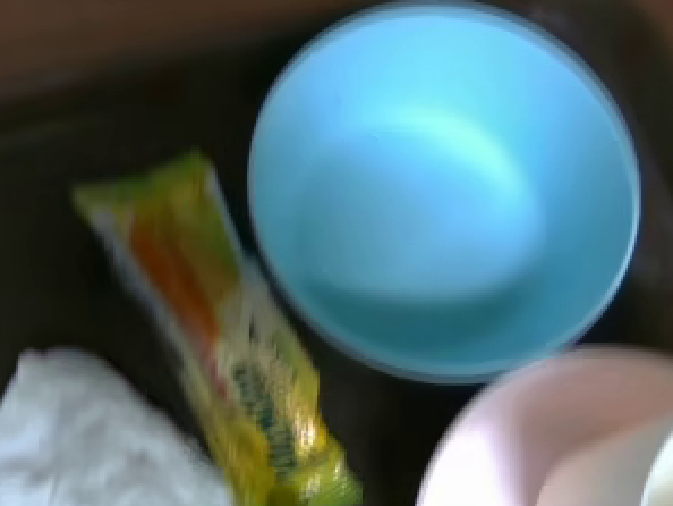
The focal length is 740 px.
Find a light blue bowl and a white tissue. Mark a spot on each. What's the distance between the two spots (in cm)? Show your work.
Light blue bowl: pixel (445, 180), depth ≈ 27.0 cm
White tissue: pixel (98, 493), depth ≈ 22.2 cm
Difference in the image plane ≈ 15.6 cm
Depth difference = 27.0 − 22.2 = 4.8 cm
Total distance = √(difference in the image plane² + depth difference²) = √(15.6² + 4.8²) = 16.3 cm
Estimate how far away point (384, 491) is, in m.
0.247
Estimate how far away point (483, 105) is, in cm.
25.6
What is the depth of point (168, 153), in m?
0.272
